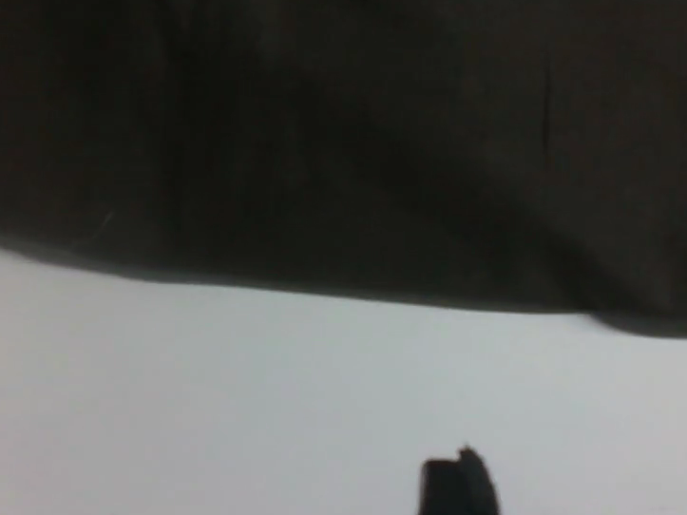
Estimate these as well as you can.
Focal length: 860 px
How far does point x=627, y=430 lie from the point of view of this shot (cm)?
The depth is 23.6 cm.

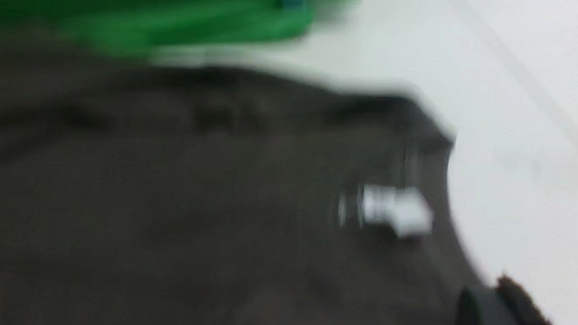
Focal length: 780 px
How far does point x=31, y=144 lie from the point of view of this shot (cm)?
The depth is 47.3 cm.

